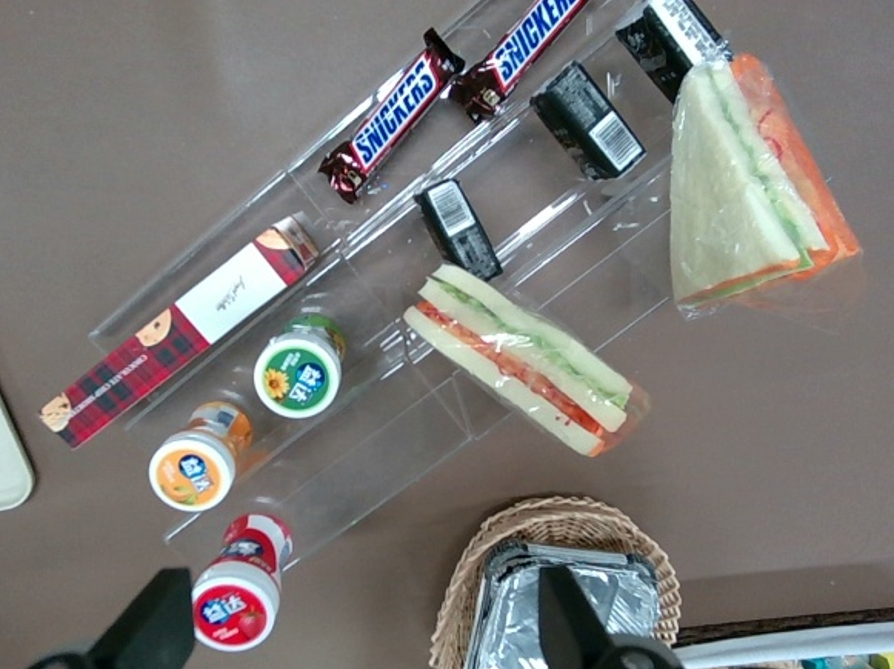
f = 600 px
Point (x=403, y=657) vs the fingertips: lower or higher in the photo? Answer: lower
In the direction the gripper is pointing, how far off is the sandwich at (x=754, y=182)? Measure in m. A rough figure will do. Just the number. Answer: 0.17
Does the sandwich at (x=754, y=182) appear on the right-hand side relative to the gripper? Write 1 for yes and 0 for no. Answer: 1
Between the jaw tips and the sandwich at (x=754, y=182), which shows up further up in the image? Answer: the sandwich at (x=754, y=182)
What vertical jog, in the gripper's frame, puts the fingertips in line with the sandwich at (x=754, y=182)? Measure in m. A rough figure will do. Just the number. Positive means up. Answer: 0.13
